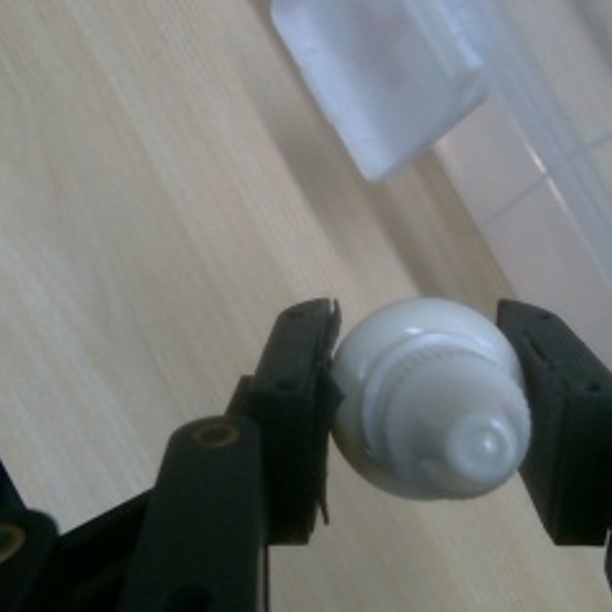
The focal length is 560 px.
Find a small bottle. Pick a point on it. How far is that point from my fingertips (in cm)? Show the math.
Where the fingertips would meet: at (404, 338), depth ≈ 11.2 cm
Small bottle: at (432, 427), depth ≈ 7.2 cm
Ahead = object depth − fingertip depth = 7.2 − 11.2 = -4.0 cm
Right of the fingertips ≈ 0.0 cm
Down from the fingertips ≈ 0.9 cm
Total distance = √(ahead² + right² + down²) = √((-4.0)² + 0.0² + 0.9²) = 4.1 cm
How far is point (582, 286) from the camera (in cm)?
23.4
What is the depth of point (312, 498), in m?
0.08
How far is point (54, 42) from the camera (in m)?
0.23
